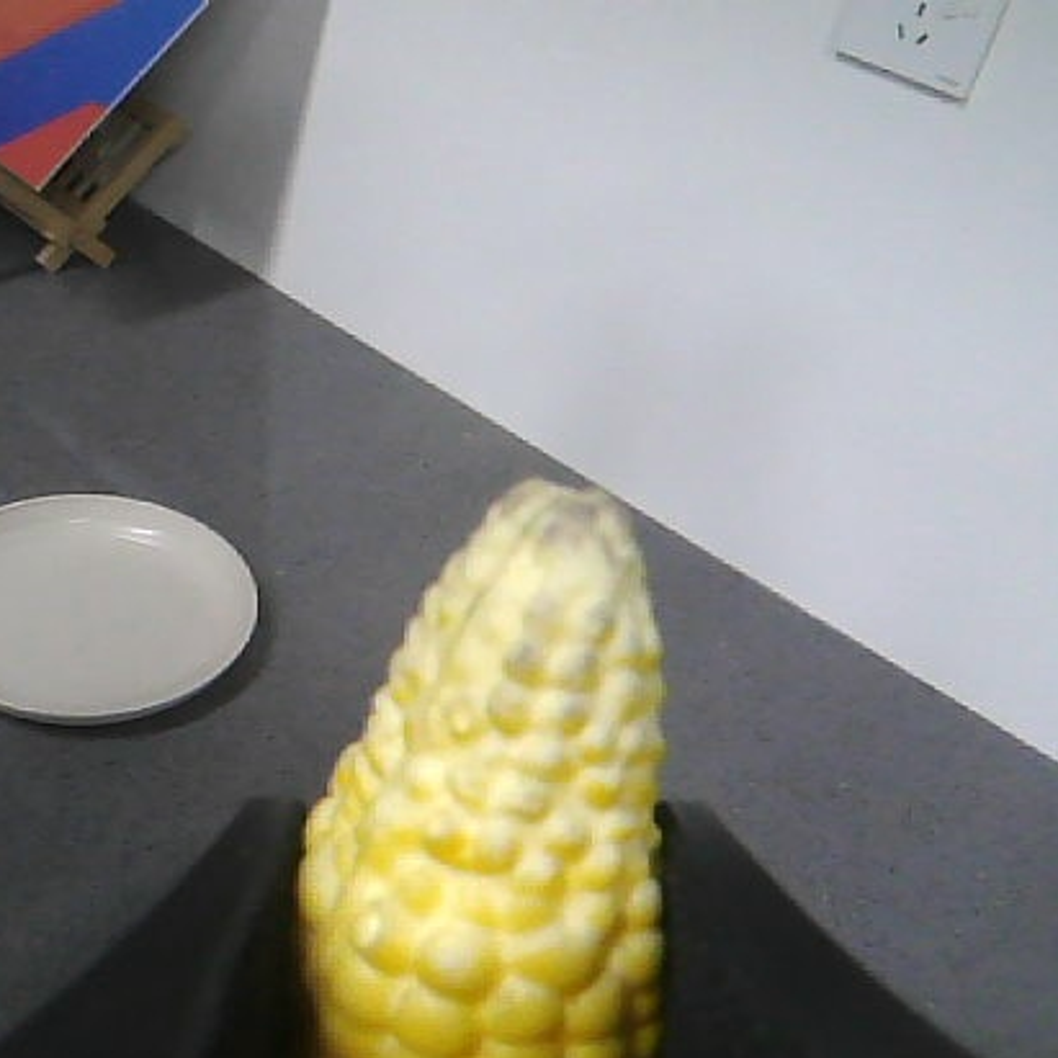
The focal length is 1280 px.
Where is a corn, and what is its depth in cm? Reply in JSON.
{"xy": [477, 889], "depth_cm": 10.0}
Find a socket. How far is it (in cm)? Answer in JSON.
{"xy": [930, 45], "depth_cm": 75.7}
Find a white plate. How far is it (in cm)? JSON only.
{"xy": [65, 606], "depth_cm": 78.9}
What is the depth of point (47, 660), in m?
0.752
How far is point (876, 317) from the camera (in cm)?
83.8
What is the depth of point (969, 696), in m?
0.894
